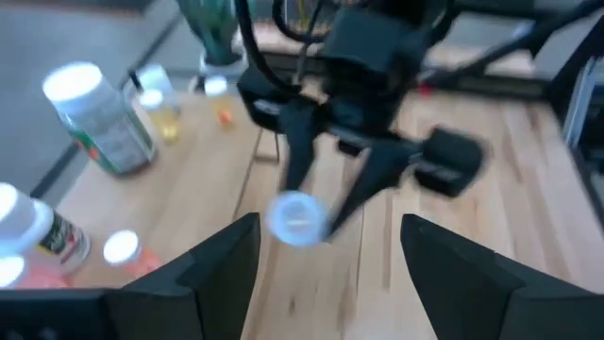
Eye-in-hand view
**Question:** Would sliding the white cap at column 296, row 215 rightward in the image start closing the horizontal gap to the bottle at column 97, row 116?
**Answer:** No

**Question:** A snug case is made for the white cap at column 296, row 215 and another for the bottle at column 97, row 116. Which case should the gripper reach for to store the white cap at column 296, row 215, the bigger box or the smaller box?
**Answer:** The smaller box

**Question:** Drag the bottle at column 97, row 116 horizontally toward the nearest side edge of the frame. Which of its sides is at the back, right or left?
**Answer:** Right

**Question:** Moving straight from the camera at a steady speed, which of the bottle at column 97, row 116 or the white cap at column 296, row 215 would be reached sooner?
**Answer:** The white cap

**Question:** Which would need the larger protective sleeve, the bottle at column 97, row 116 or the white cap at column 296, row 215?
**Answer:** The bottle

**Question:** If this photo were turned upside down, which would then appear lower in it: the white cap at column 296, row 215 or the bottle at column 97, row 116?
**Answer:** The bottle

